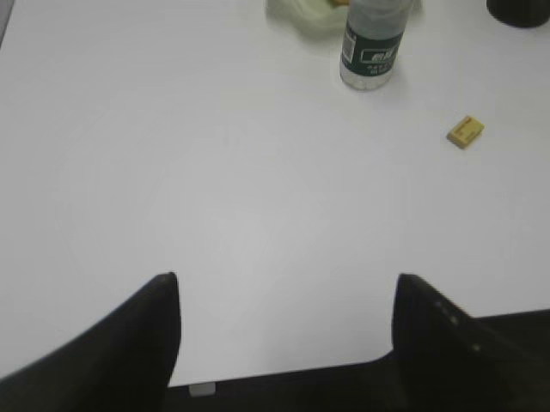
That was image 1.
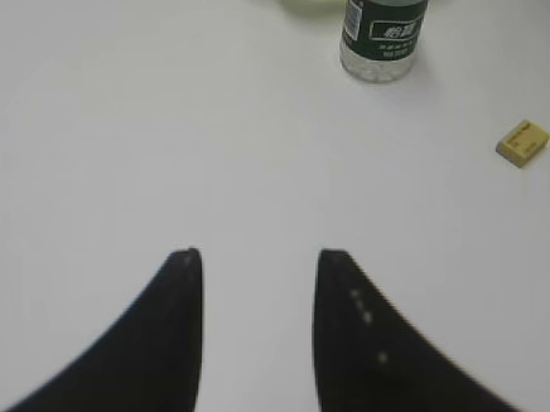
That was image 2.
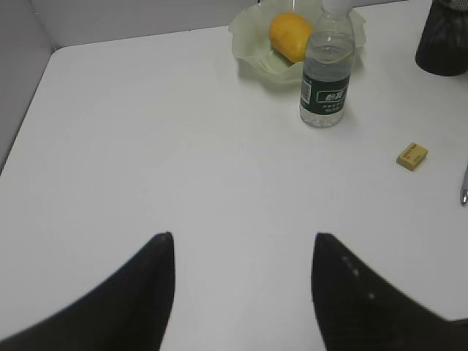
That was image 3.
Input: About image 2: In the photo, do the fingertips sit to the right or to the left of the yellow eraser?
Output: Left.
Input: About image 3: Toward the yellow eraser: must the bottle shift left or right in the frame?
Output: Right.
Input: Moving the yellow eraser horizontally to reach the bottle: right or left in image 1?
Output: Left.
